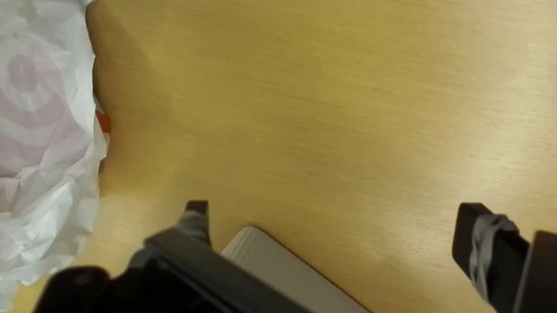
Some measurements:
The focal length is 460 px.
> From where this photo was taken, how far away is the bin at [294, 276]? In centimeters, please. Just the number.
47.7
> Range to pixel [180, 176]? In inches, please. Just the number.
20.4
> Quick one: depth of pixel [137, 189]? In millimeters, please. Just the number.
537
